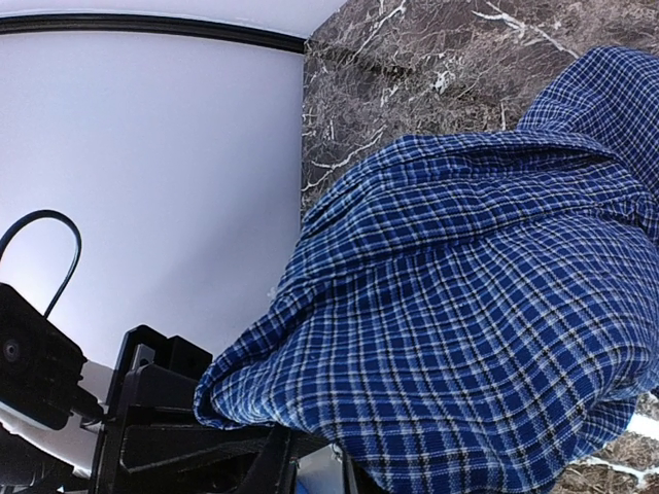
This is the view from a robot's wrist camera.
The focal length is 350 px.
Q1. What lateral offset separates the garment at (458, 328) from the gripper's fingertips?
A1. 0.043 m right

Q2. How should the TCP move vertically in its camera image, up or down, to point straight at the garment at (458, 328)?
A2. up

Q3. find the forward offset of the garment at (458, 328) from the fingertips along the approach axis
A3. approx. 0.021 m

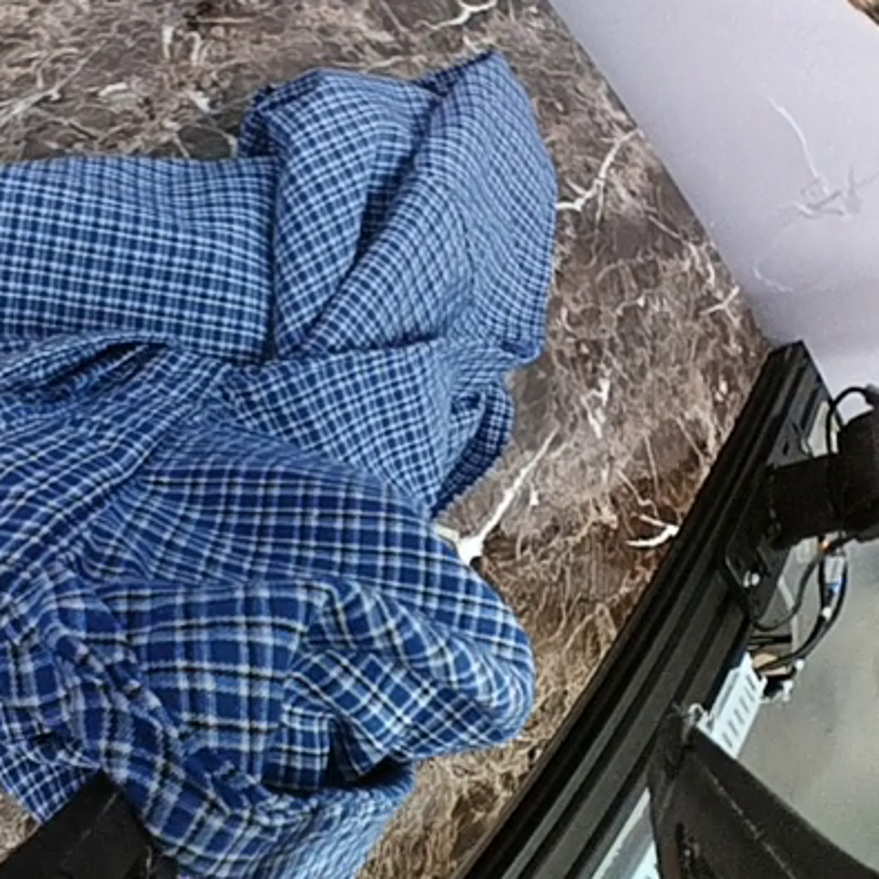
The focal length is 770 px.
Q4. What lateral offset separates the garment at (163, 326) from the gripper's fingertips?
A4. 0.082 m left

Q5. find the forward offset of the garment at (163, 326) from the fingertips along the approach axis
A5. approx. 0.186 m

